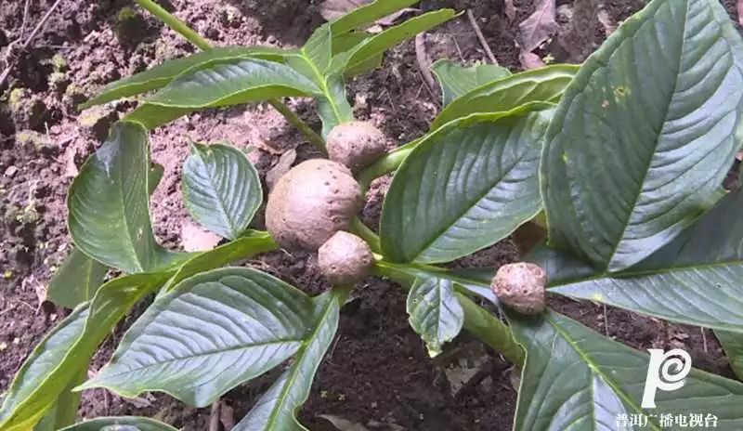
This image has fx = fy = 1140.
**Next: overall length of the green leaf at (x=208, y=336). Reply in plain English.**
The length of the green leaf at (x=208, y=336) is about 10.9 centimeters.

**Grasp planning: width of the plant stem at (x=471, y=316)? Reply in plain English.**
Width-wise, the plant stem at (x=471, y=316) comes in at 1.2 centimeters.

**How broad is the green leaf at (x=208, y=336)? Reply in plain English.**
Measured across, the green leaf at (x=208, y=336) comes to 5.2 centimeters.

